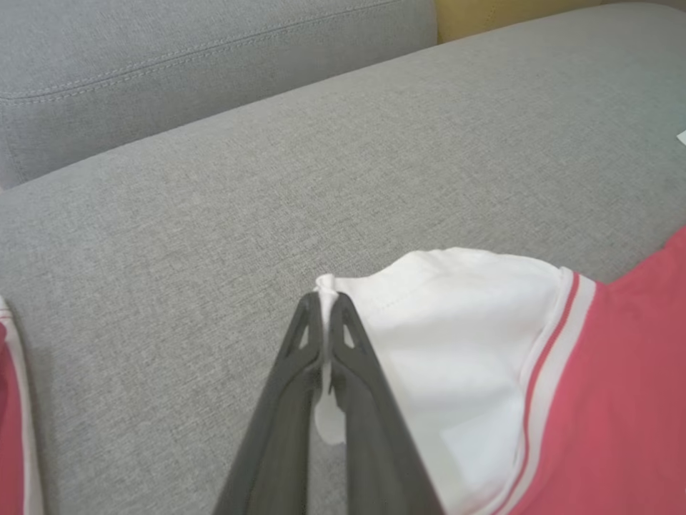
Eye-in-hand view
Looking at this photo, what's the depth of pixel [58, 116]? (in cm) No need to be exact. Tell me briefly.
Looking through the camera, pixel [58, 116] is about 28cm away.
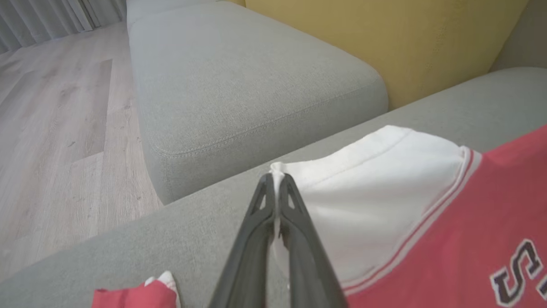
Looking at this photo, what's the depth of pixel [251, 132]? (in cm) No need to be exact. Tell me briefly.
Looking through the camera, pixel [251, 132] is about 41cm away.
